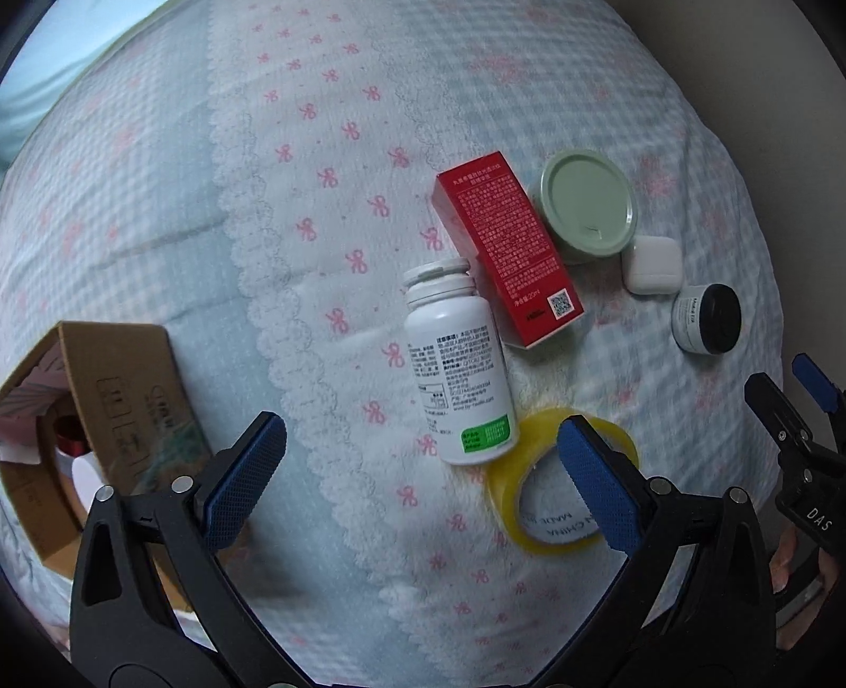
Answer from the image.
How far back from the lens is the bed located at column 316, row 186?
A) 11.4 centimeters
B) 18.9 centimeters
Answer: B
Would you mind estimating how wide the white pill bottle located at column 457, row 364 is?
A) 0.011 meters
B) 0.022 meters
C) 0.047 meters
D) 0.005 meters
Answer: C
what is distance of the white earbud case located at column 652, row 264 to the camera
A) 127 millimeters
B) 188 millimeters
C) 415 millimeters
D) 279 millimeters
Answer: B
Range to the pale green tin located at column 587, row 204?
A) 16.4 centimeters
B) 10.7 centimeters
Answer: A
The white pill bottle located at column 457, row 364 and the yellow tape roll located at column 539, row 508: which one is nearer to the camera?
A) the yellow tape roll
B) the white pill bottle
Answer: B
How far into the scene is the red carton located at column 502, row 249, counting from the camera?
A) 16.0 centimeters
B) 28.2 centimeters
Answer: A
